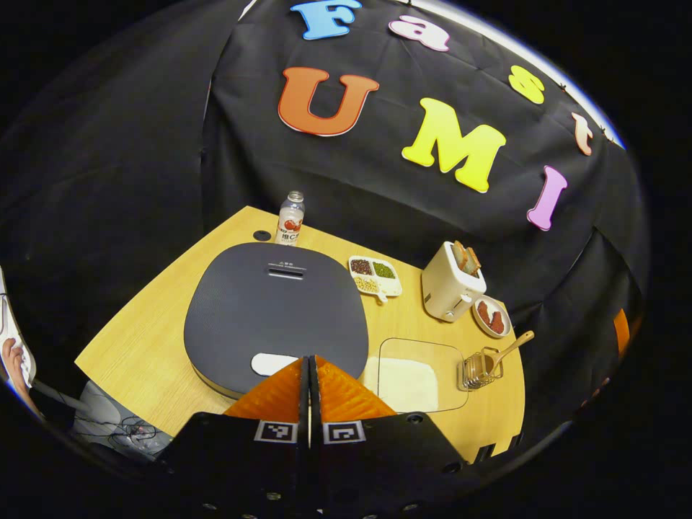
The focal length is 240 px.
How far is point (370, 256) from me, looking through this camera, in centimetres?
71.9
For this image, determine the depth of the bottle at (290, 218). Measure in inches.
20.8
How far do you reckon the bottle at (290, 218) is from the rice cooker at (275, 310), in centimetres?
33.8
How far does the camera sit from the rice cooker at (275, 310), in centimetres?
24.6
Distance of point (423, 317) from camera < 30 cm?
no
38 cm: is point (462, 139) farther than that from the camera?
yes
